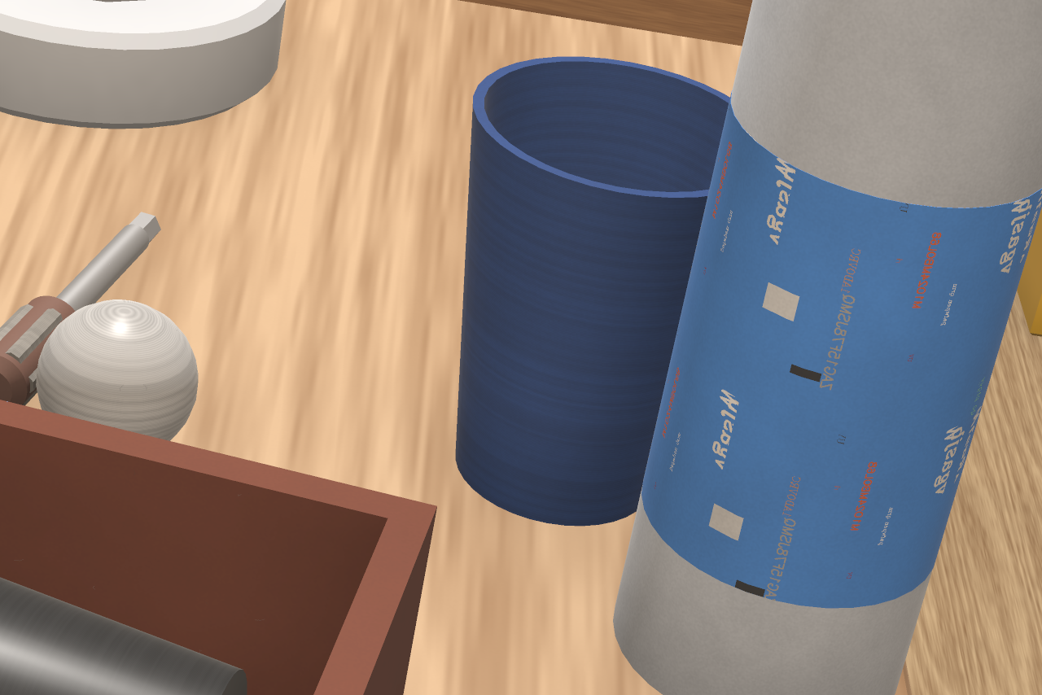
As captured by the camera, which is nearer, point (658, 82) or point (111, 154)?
point (658, 82)

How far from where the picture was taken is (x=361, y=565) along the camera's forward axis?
1.897ft

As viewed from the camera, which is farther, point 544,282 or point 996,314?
point 544,282

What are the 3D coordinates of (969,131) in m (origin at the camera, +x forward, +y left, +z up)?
(0.567, -0.097, 0.047)

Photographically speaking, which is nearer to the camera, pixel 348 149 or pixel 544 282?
pixel 544 282

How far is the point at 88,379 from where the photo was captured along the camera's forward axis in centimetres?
68.0

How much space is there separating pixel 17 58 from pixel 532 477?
25.8 cm

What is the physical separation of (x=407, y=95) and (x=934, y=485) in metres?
0.360

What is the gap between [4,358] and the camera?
0.706 metres

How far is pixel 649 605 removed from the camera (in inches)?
25.75

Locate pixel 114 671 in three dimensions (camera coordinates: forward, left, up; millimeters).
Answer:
(510, 79, -63)

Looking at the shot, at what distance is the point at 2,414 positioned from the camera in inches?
22.86

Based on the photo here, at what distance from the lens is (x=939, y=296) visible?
0.589 metres

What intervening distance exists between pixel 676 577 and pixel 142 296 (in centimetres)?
21.8

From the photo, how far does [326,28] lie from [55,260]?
212 millimetres

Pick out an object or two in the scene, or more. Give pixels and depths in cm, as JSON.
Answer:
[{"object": "cup", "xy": [576, 277], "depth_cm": 66.7}]

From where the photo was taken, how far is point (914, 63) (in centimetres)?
55.9

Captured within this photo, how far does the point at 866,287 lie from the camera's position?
0.586 metres
